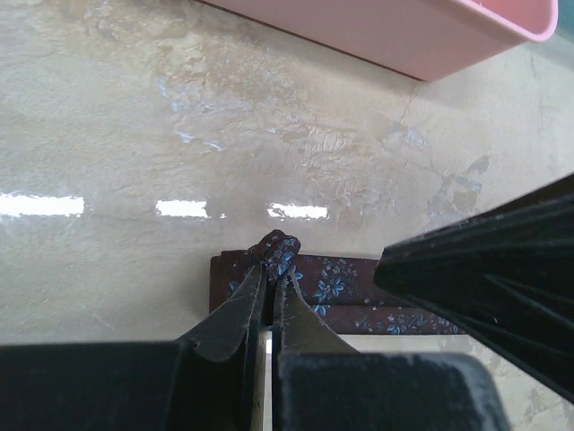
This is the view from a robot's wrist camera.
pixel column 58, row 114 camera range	6.7 inches
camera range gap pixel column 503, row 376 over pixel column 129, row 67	4.3 inches
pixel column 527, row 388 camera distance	12.1 inches
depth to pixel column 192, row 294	7.5 inches
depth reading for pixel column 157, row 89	7.6 inches
